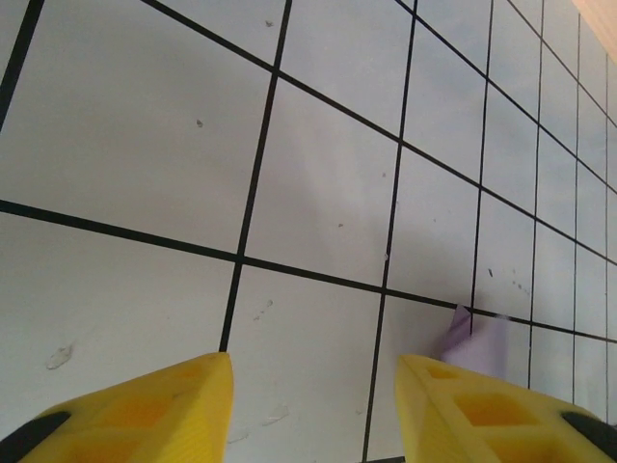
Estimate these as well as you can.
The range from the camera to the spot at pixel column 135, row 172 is 0.154 metres.
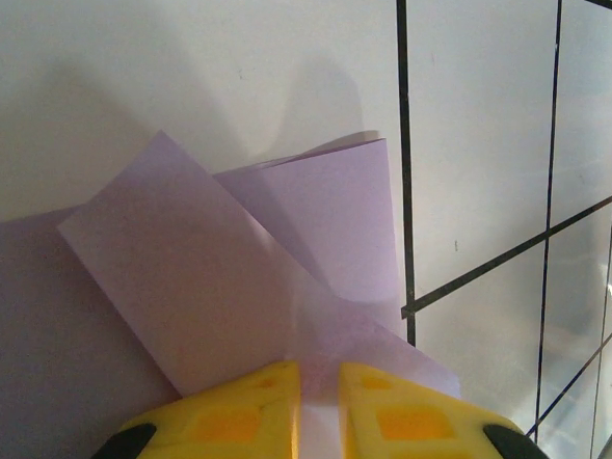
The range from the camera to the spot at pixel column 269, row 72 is 0.081 metres.
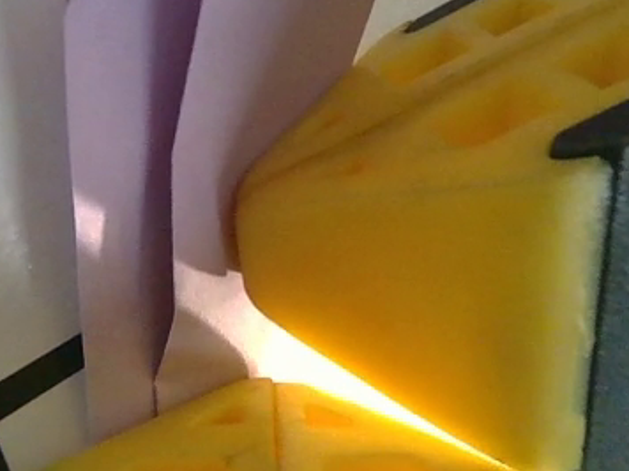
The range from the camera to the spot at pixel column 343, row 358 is 0.078 metres.
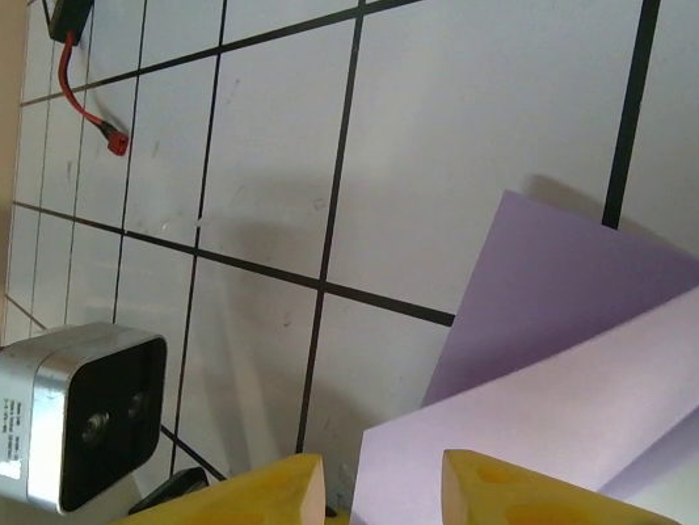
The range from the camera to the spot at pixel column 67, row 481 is 0.133 metres.
